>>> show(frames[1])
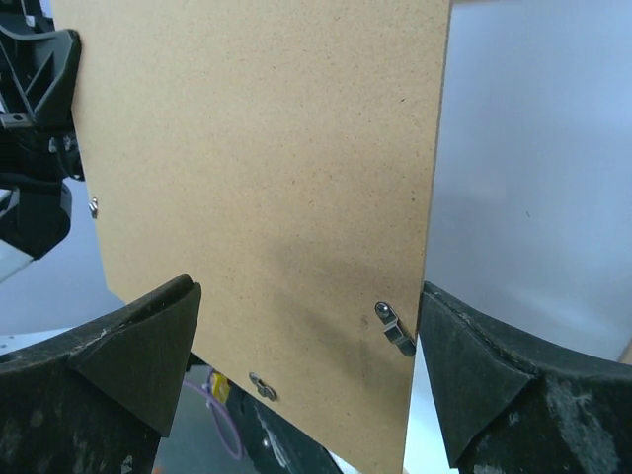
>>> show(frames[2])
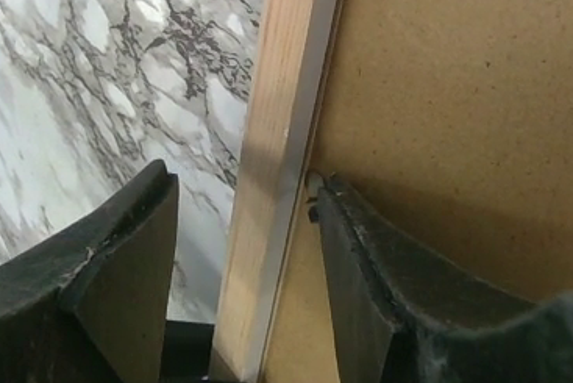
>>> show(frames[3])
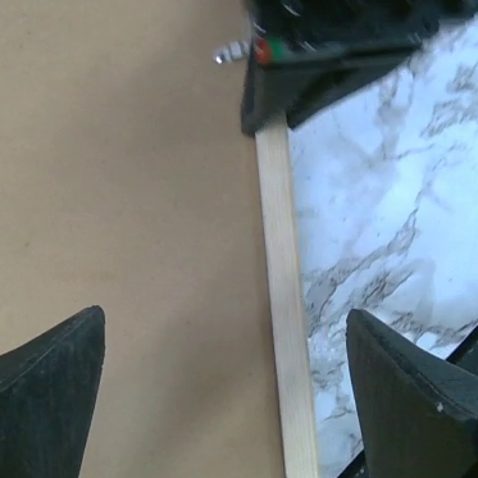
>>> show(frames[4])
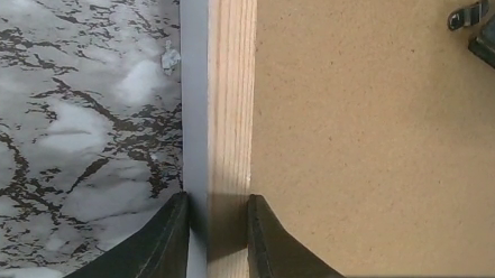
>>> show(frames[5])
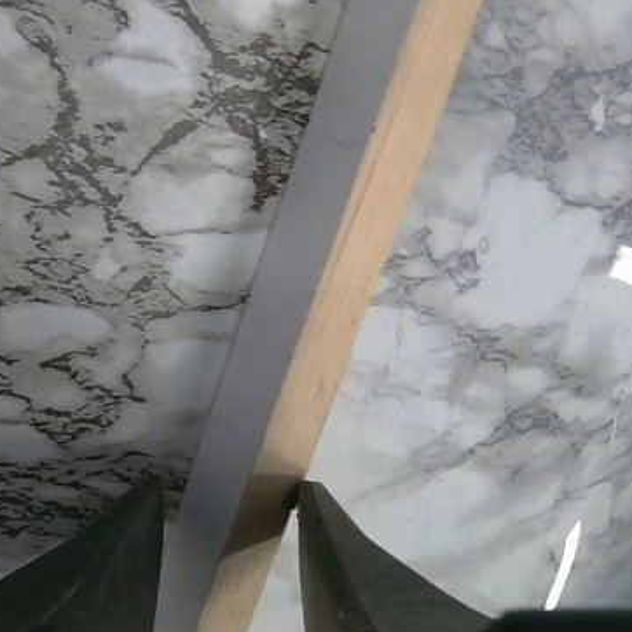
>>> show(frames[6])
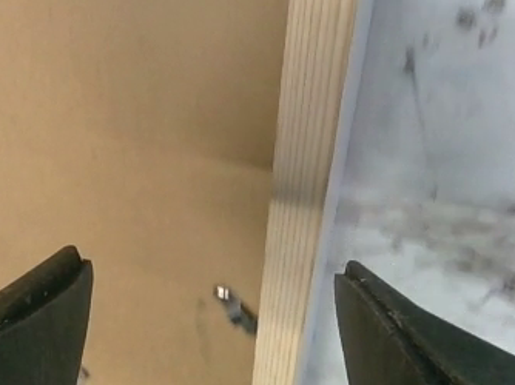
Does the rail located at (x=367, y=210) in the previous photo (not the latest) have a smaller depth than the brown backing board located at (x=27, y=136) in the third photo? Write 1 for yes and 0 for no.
1
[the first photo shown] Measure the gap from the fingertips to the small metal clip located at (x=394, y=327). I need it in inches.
1.4 inches.
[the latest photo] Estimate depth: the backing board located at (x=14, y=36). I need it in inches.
7.4 inches.
